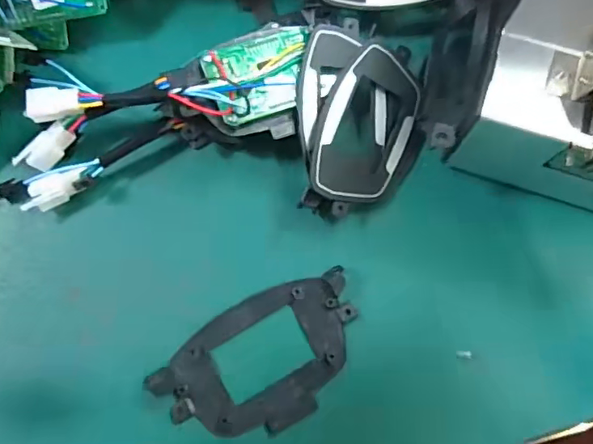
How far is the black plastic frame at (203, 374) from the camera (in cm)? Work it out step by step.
Opposite edges: (170, 418), (357, 311)
Physical size ≈ 12.2 cm
Size in pixels = √((357 − 170)² + (418 − 311)²) = 215 px
Focal length ≈ 520 px
Depth = focal length × physical size ÷ size in pixels = 520 × 12.2 ÷ 215 = 29.5 cm
